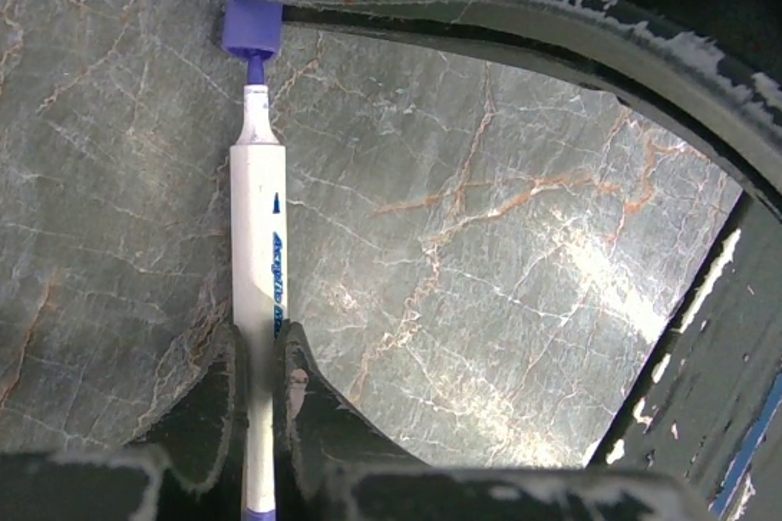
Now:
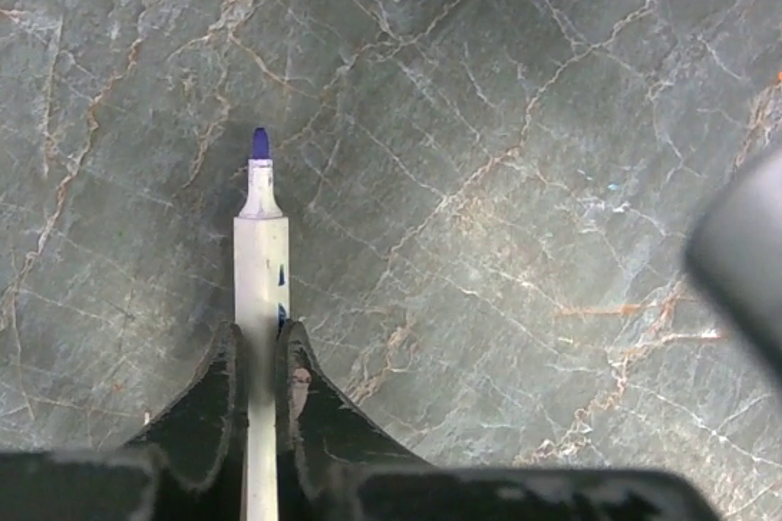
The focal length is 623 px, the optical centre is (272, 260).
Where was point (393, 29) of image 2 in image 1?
out of view
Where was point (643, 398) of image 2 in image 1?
[454, 278]
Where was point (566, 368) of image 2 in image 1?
[390, 262]
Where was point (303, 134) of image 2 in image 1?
[109, 57]
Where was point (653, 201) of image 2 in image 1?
[432, 101]
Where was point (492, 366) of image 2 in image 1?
[329, 272]
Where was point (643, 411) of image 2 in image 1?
[456, 290]
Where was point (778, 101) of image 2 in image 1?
hidden
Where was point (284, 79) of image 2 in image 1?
[80, 0]
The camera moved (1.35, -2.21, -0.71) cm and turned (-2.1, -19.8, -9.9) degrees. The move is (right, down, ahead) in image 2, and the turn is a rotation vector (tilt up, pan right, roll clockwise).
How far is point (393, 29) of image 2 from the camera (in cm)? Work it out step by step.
Match in image 1: out of view, so can't triangulate
Estimated depth ≈ 14.4 cm
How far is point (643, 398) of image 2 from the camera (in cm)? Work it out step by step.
Match in image 1: (454, 278)
Lens distortion: small
Corrected for the turn = (454, 278) rotated by (2.1, 19.8, 9.9) degrees = (719, 314)
Shift in y = 314 - 398 = -84 px
Pixels from centre = 314 - 260 = 54 px
Depth = (focal length × move down - pixels from centre × move ahead) / shift = (623 × (-2.21) - 54 × (-0.71)) / (-84) = (-1376.83 - (-38.34)) / (-84) = -1338.49 / (-84) = 15.9 cm
